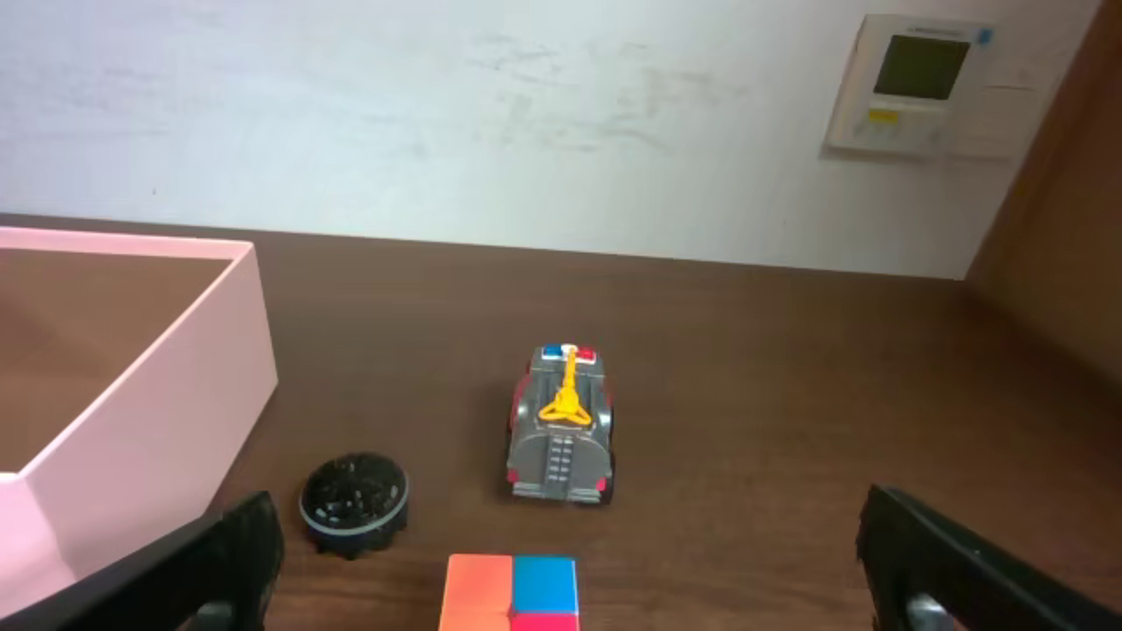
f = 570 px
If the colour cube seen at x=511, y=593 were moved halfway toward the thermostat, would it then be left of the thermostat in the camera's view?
yes

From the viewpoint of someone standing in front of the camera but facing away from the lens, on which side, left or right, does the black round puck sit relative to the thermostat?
left

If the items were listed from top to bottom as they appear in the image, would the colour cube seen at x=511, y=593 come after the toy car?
yes

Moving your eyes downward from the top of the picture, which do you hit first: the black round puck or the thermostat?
the thermostat

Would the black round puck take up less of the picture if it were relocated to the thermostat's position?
yes

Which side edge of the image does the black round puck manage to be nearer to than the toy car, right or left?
left

